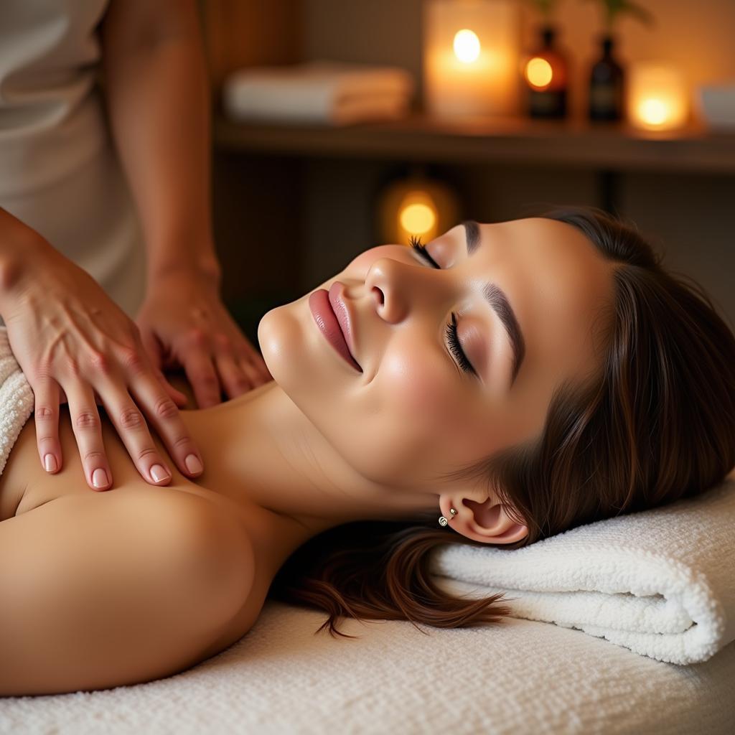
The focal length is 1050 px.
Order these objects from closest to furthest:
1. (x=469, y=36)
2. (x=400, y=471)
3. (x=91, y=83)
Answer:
1. (x=400, y=471)
2. (x=91, y=83)
3. (x=469, y=36)

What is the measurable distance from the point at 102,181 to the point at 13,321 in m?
0.52

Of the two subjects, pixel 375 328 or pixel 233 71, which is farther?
pixel 233 71

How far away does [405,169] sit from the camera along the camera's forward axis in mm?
3238

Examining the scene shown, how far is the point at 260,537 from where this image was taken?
1315 millimetres

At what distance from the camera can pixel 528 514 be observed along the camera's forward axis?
1279mm

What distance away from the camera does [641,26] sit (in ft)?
9.58

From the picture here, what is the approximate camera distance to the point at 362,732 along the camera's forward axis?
961 millimetres

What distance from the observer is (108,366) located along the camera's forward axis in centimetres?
128

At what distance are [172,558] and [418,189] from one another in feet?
7.20

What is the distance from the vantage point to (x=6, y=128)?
157 centimetres

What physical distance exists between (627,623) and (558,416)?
247 millimetres

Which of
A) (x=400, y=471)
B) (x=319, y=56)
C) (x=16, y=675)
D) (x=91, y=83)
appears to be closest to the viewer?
(x=16, y=675)

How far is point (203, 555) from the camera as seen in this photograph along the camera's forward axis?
112cm

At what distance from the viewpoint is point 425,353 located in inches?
47.7

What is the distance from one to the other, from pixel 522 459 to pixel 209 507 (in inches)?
14.8

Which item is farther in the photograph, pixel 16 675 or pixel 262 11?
pixel 262 11

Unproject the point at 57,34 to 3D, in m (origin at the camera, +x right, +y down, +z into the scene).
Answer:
(-0.45, -0.49, 1.54)

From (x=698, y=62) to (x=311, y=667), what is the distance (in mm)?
2306

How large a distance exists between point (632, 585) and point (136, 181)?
104 cm

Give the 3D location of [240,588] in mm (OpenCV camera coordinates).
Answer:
(-139, 243, 1155)

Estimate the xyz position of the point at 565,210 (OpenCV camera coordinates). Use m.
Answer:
(0.27, -0.21, 1.44)

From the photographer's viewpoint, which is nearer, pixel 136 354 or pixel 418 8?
pixel 136 354
